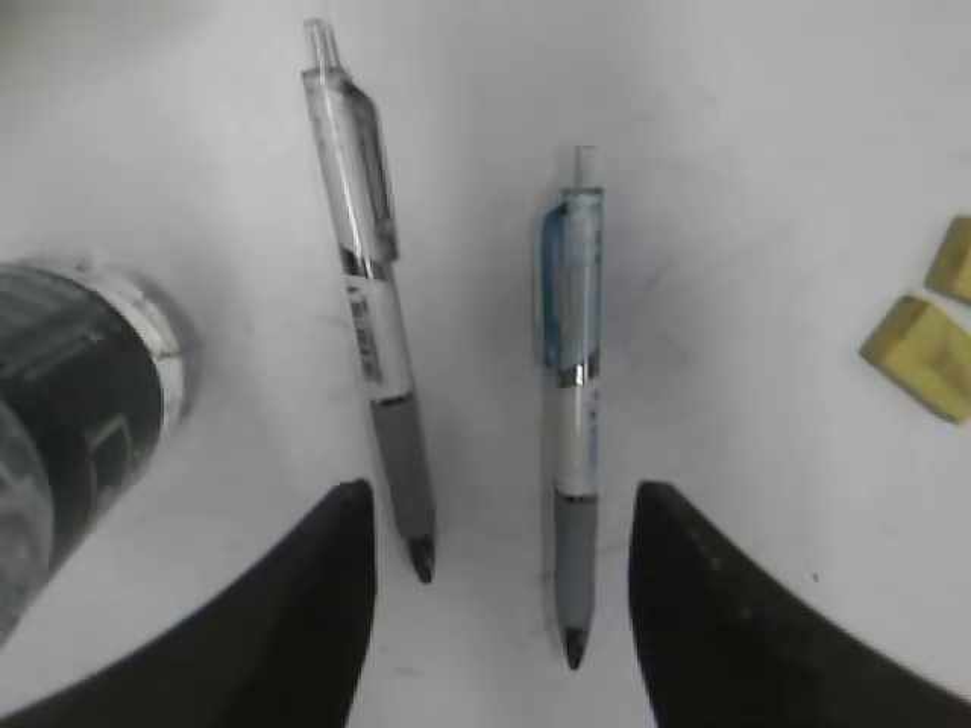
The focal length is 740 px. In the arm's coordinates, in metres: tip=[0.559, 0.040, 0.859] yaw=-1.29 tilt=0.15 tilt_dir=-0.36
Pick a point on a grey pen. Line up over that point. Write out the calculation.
Grey pen: at (571, 249)
Spot straight below the gripper: (466, 372)
Gap right in the image ≈ 0.026 m
Gap up in the image ≈ 0.035 m
Image right, in the arm's axes = (cos(yaw), sin(yaw)) = (cos(-1.29), sin(-1.29)) = (0.277, -0.961)
Image up, in the arm's axes = (-sin(yaw), cos(yaw)) = (0.961, 0.277)
Move = gap right × image right + gap up × image up = 0.026 × (0.277, -0.961) + 0.035 × (0.961, 0.277) = (0.041, -0.015) m
Goal = tip + move = (0.559, 0.040) + (0.041, -0.015) = (0.600, 0.025) m
Distance to move = √(0.041² + (-0.015)²) = 0.044 m
Lined up already (within 0.02 m)? 0.044 ≥ 0.02, so no
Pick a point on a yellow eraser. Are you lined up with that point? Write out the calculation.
Yellow eraser: at (918, 348)
Spot straight below the gripper: (466, 372)
Gap right in the image ≈ 0.122 m
Gap up in the image ≈ 0.008 m
Image right, in the arm's axes = (cos(yaw), sin(yaw)) = (cos(-1.29), sin(-1.29)) = (0.277, -0.961)
Image up, in the arm's axes = (-sin(yaw), cos(yaw)) = (0.961, 0.277)
Move = gap right × image right + gap up × image up = 0.122 × (0.277, -0.961) + 0.008 × (0.961, 0.277) = (0.041, -0.115) m
Goal = tip + move = (0.559, 0.040) + (0.041, -0.115) = (0.600, -0.075) m
Distance to move = √(0.041² + (-0.115)²) = 0.122 m
Lined up (within 0.02 m)? 0.122 ≥ 0.02, so no
